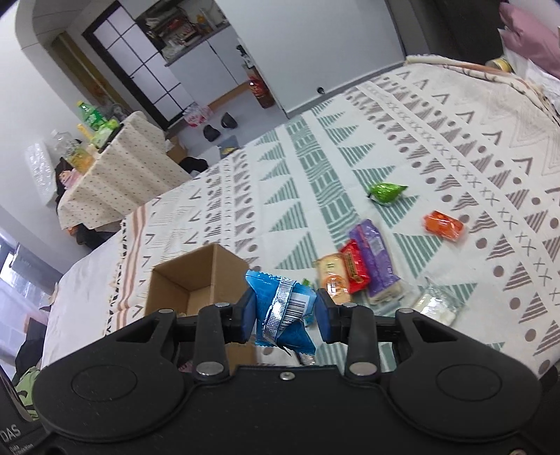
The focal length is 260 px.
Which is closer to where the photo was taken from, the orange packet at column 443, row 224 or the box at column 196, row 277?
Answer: the orange packet
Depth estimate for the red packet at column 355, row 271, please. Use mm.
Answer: 314 millimetres
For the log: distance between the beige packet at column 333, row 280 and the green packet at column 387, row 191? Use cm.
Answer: 15.6 centimetres
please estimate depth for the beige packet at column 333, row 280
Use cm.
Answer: 33.2 centimetres
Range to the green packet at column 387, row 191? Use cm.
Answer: 36.7 centimetres
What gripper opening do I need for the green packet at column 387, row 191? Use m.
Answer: 0.032 metres
